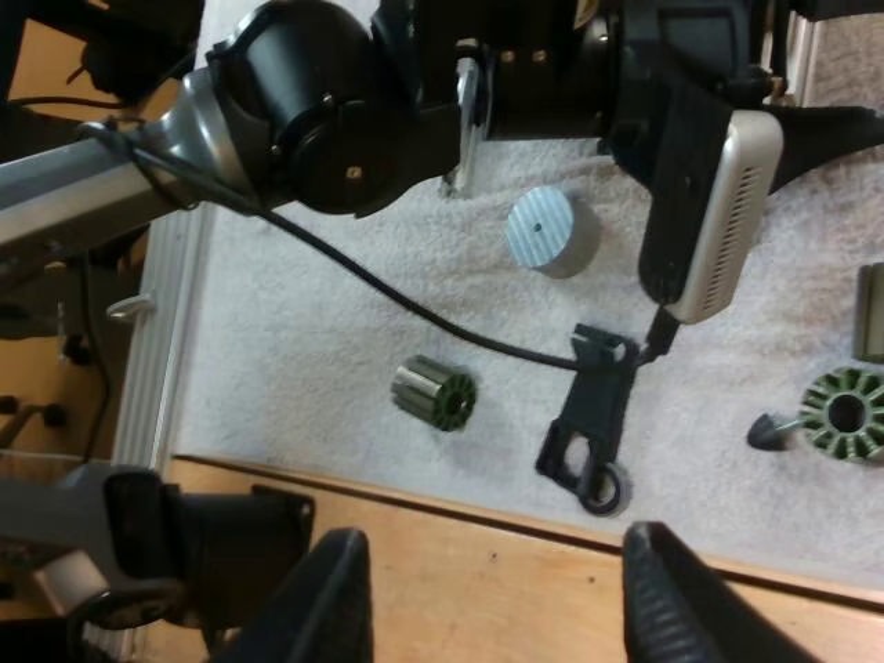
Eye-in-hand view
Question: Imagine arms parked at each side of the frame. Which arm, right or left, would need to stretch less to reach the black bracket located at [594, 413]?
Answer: right

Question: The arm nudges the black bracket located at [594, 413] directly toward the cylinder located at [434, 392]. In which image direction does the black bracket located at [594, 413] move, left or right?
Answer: left

